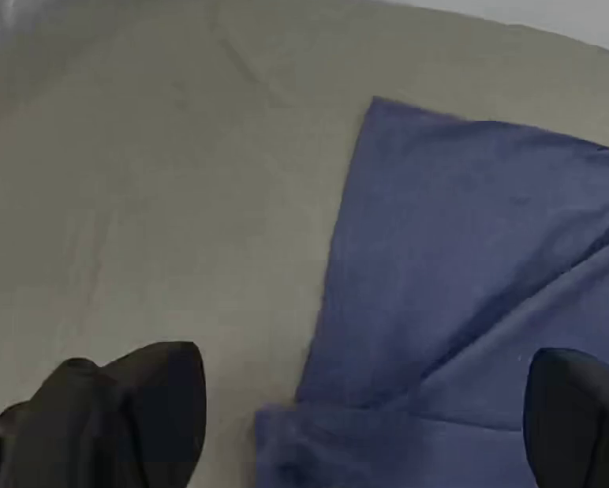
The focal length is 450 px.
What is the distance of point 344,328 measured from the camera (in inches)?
12.22

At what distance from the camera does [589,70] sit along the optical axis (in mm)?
722

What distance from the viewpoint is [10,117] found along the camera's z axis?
0.471 m

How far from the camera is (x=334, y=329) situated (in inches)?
12.19

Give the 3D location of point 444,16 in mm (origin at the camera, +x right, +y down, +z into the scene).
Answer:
(316, -520, 899)

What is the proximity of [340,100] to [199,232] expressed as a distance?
265mm

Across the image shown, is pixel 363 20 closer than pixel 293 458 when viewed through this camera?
No

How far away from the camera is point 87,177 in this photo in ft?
1.330

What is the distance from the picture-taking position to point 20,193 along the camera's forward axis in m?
0.386

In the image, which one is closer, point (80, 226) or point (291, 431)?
point (291, 431)

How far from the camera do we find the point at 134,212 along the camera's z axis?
37.8 cm

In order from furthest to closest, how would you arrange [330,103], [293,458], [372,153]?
[330,103], [372,153], [293,458]

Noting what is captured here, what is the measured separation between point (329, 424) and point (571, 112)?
1.890 ft

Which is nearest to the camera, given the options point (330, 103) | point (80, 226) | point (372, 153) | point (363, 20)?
point (80, 226)

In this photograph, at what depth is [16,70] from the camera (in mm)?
559

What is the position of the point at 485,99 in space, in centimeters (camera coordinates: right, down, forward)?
(25.3, -19.9, 56.7)

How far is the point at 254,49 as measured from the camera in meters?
0.626

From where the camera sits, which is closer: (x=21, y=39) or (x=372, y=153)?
(x=372, y=153)

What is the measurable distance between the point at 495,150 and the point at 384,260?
0.214 metres

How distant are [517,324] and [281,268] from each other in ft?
0.604

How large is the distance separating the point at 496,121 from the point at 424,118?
106 millimetres

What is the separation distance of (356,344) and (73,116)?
1.362 ft

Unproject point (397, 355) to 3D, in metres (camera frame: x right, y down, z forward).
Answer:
(0.060, 0.077, 0.295)
